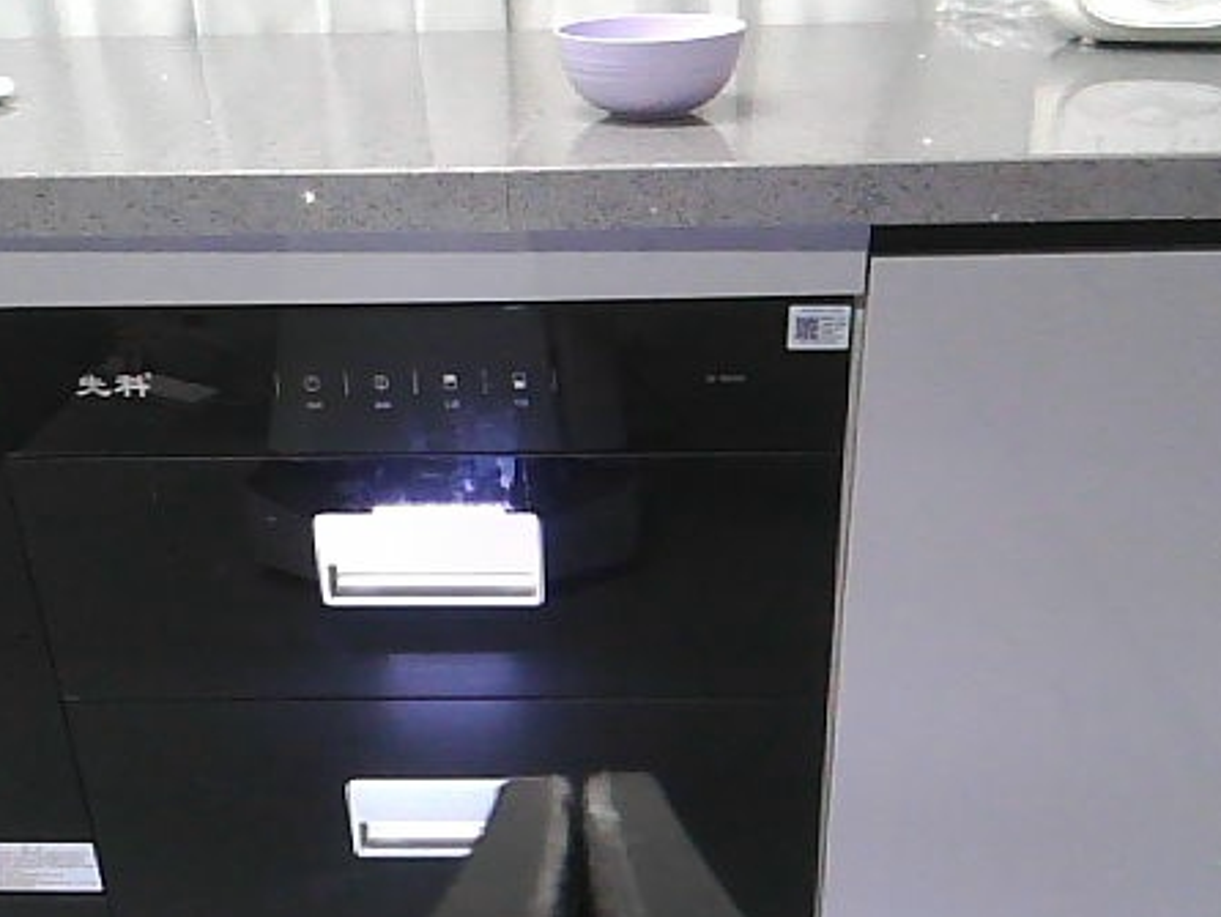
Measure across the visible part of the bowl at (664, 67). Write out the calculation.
True span ≈ 11.3 cm
Edges: (565, 67), (732, 67)
Span in the image = 732 − 565 = 167 px
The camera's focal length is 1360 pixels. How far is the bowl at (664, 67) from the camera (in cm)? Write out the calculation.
Distance from the camera = focal length × true span / span in the image = 1360 × 11.3 / 167 = 92.0 cm
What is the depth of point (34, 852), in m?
1.136
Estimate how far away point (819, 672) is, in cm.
101.8
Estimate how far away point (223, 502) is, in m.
0.974
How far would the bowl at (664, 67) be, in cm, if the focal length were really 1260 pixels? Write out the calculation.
Distance from the camera = focal length × true span / span in the image = 1260 × 11.3 / 167 = 85.3 cm
